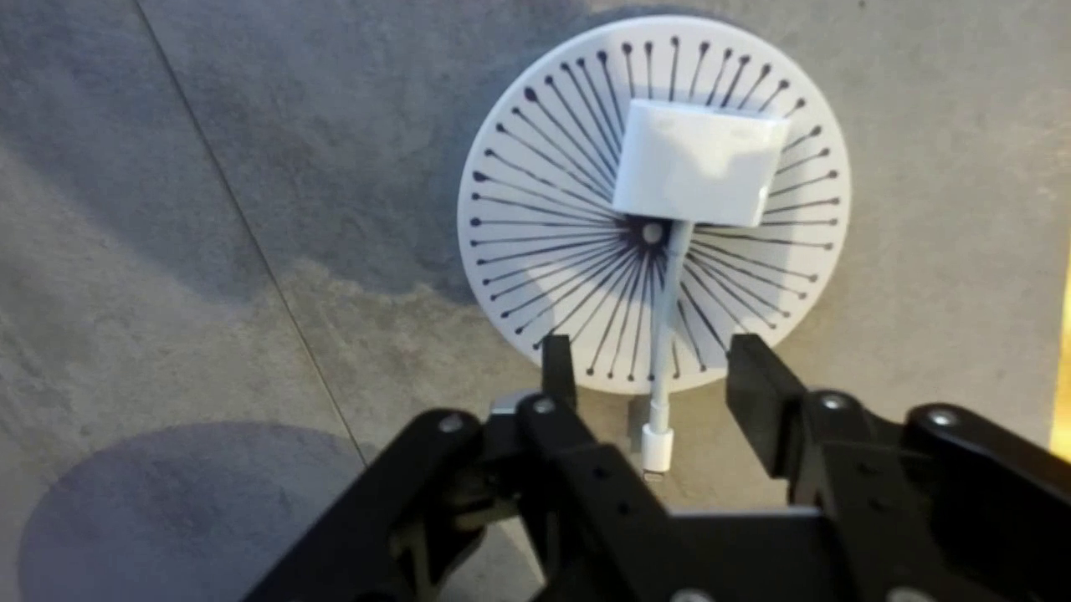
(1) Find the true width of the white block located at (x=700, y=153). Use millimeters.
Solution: 37 millimeters
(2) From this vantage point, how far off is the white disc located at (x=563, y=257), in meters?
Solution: 0.166 meters
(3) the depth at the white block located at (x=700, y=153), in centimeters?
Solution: 14.6 centimeters
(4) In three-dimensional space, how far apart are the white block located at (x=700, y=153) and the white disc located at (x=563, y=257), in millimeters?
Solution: 44 millimeters
